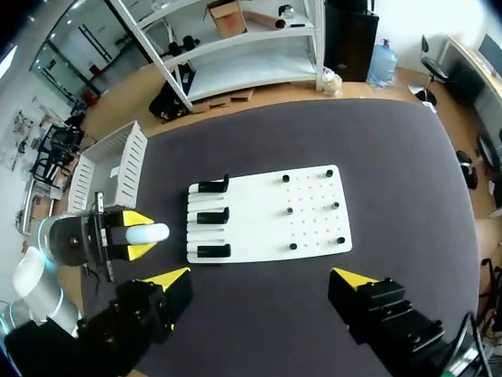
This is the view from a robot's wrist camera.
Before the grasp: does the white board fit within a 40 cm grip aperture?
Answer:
yep
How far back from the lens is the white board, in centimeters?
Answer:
around 32.6 cm
